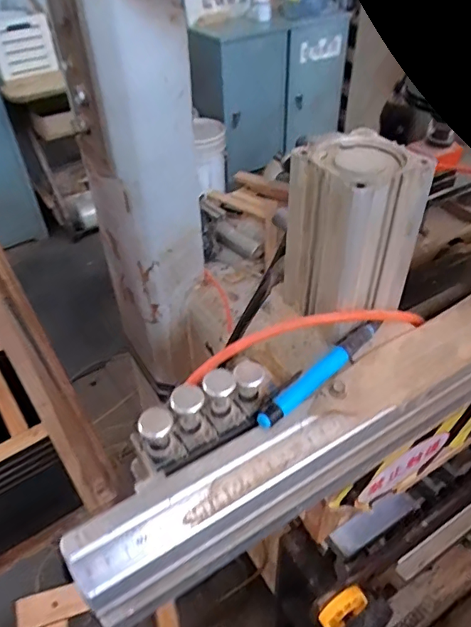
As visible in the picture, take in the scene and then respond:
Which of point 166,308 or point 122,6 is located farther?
point 166,308

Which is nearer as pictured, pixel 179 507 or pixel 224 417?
pixel 179 507

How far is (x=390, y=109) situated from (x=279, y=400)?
99.0 centimetres

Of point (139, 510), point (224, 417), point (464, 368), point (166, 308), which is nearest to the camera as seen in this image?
point (139, 510)

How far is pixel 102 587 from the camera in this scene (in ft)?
0.814

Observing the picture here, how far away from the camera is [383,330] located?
1.170 feet

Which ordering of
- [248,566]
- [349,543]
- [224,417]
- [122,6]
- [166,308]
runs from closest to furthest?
[224,417], [349,543], [122,6], [166,308], [248,566]

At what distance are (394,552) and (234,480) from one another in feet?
1.041

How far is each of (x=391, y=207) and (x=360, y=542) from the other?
0.362m

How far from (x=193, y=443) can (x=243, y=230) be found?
2.843 feet

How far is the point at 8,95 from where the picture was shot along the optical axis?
2413mm

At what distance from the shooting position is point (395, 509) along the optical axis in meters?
0.510

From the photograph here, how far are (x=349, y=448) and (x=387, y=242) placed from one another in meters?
0.137

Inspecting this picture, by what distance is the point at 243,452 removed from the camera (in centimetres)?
28.9

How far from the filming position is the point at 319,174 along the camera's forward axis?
291 millimetres

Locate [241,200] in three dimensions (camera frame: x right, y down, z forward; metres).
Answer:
(0.014, -0.261, 1.132)

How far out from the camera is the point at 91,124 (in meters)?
0.792

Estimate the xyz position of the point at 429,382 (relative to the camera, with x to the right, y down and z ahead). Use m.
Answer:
(0.130, 0.046, 0.330)

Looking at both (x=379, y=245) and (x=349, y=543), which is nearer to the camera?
(x=379, y=245)

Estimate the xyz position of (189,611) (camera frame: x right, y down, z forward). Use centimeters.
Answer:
(-12.5, 80.9, 133.5)

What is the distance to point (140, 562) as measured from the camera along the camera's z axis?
0.840ft

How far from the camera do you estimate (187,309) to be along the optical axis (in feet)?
3.329
